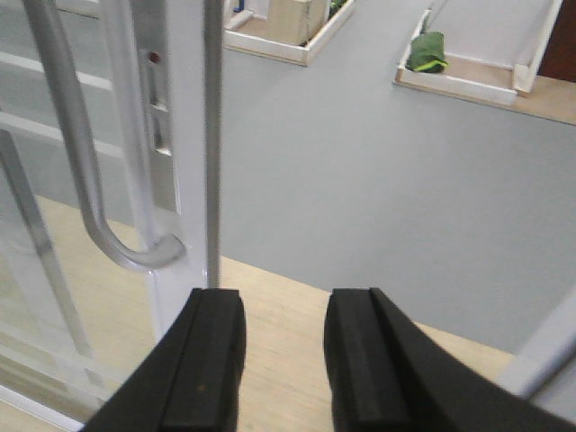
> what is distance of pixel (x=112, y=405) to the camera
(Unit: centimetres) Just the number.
7.8
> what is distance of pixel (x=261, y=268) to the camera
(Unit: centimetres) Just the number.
139.8
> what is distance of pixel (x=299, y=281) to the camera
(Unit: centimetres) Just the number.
137.6
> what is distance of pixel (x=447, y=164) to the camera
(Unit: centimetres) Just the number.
193.7
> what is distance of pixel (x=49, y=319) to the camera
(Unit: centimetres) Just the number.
68.1
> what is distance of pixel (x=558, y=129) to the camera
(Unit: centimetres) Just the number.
224.0
